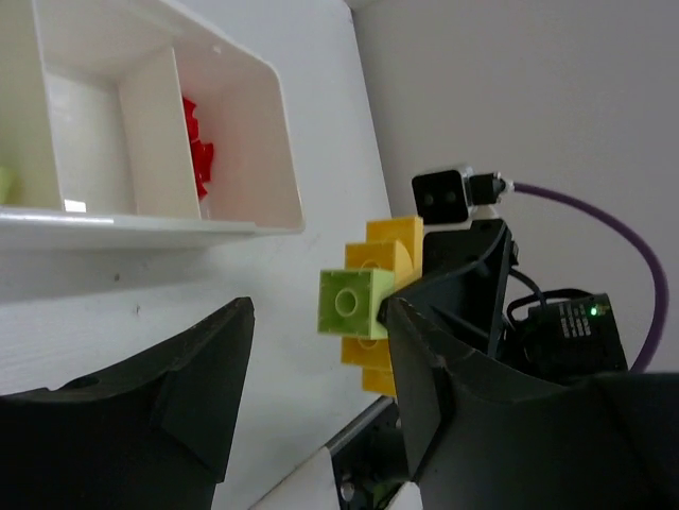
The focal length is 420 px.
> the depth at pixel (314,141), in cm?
Maybe 57 cm.
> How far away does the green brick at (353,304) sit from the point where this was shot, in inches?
Approximately 8 in.
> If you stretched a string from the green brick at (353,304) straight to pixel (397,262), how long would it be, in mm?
It comes to 30 mm.
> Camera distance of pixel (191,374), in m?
0.09 m.
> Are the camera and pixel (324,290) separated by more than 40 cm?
No
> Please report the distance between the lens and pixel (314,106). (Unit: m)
0.58 m from the camera.
